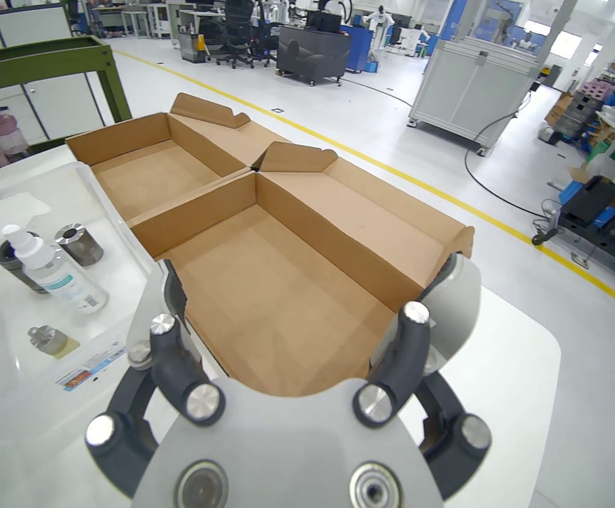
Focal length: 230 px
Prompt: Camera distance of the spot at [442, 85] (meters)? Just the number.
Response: 2.299

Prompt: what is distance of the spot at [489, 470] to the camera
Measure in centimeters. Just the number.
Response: 20.9

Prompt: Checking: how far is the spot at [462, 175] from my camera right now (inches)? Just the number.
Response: 78.3

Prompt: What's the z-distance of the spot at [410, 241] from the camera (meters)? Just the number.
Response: 0.382

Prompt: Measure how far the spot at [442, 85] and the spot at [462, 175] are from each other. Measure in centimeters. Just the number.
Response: 110.8

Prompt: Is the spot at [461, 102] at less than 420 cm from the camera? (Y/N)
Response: Y.

